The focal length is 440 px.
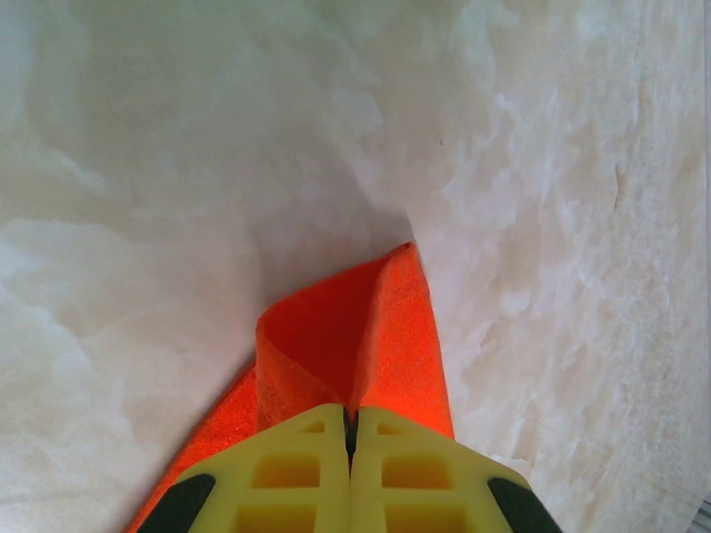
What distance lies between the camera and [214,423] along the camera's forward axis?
14.1 cm

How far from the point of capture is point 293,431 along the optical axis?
7.9 cm

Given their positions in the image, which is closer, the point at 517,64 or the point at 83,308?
the point at 83,308

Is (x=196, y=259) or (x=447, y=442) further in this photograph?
(x=196, y=259)

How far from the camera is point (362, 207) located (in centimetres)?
15.7

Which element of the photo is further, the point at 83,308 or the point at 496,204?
the point at 496,204

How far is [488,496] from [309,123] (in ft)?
0.376

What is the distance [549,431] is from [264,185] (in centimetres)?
25.2

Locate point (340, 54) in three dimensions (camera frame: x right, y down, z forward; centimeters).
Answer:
(-0.2, -6.8, 13.8)

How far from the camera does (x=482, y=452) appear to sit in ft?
0.796

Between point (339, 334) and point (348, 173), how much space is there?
0.056 m

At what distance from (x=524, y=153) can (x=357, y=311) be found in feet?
0.394

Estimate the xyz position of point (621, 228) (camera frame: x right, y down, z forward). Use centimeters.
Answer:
(17.2, -2.6, 27.2)

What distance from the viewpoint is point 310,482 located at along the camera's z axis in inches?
2.87

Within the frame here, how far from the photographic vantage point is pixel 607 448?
34.9 centimetres

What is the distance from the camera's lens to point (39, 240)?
4.15 inches

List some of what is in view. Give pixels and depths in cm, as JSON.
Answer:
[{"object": "worktop", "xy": [167, 167], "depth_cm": 11.8}, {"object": "orange-red t-shirt", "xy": [356, 333], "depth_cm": 13.2}]

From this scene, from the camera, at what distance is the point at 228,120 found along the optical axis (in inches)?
4.88
